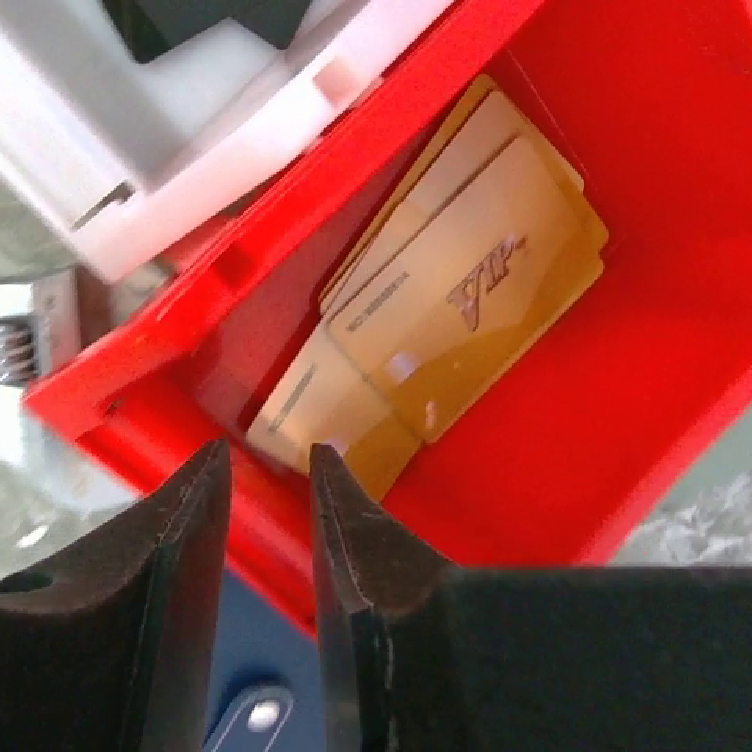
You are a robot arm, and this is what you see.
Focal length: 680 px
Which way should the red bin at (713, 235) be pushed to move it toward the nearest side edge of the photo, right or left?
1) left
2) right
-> 2)
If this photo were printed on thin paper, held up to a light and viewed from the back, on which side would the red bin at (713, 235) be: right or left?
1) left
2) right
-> 1)
